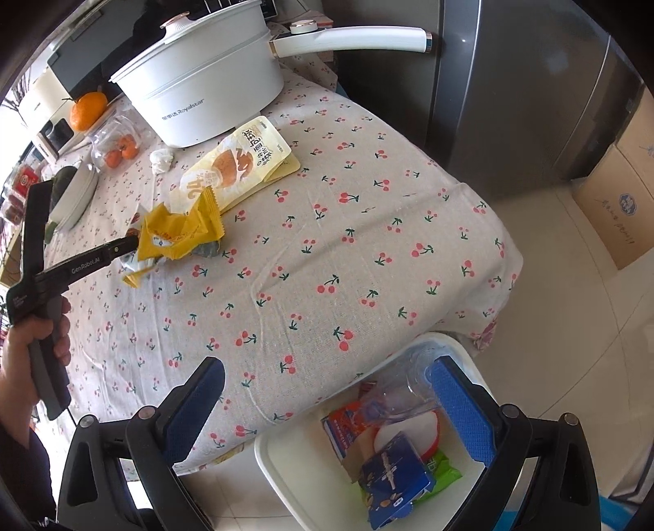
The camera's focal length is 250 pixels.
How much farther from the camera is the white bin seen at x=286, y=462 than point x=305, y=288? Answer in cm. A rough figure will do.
Roughly 3 cm farther from the camera.
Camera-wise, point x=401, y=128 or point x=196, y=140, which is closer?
That's point x=196, y=140.
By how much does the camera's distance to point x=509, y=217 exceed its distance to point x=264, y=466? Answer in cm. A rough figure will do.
Roughly 32 cm.
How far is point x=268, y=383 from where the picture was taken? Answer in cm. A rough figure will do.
Roughly 17 cm.
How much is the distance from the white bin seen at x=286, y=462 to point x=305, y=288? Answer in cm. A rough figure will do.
19 cm
